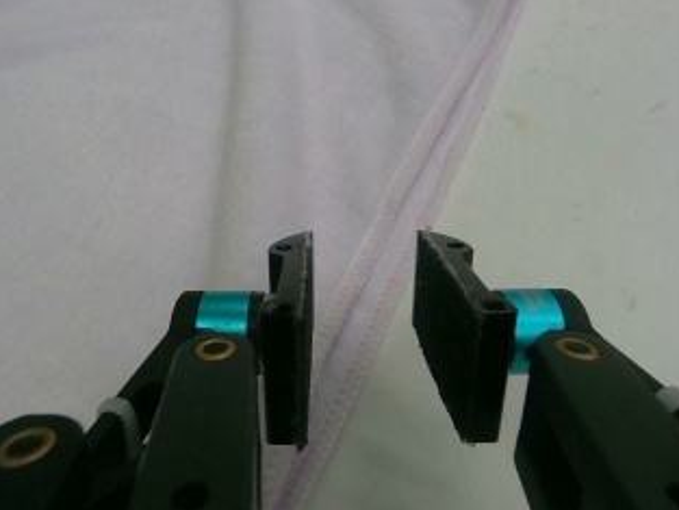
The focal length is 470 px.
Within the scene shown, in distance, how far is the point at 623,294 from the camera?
0.142 m

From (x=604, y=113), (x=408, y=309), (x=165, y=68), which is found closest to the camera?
(x=408, y=309)

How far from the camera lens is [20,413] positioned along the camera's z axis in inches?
5.08

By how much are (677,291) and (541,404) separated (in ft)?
0.341

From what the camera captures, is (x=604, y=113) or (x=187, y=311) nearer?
(x=187, y=311)

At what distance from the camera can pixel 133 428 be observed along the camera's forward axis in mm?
65

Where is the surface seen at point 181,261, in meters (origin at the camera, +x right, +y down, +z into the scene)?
(-0.054, 0.002, 0.157)

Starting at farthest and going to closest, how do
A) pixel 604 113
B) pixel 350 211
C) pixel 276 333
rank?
pixel 604 113
pixel 350 211
pixel 276 333

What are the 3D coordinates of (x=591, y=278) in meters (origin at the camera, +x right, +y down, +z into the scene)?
(0.075, 0.007, 0.145)

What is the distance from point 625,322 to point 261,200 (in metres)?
0.121

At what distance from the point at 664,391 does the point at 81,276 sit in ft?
0.525

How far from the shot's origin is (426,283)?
9.5 cm

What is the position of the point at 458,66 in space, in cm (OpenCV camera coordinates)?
(5.2, -8.3, 21.0)

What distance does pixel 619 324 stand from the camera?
13.7cm

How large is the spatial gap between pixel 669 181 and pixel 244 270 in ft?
0.485

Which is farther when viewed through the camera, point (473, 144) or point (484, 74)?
point (484, 74)

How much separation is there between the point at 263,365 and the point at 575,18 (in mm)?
234

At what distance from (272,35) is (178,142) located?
83mm

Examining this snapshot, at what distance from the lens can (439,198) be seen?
0.167 metres

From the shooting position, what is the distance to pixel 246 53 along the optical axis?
22.7cm

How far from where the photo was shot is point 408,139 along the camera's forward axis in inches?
7.27

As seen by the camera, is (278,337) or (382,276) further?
(382,276)

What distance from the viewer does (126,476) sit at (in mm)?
56
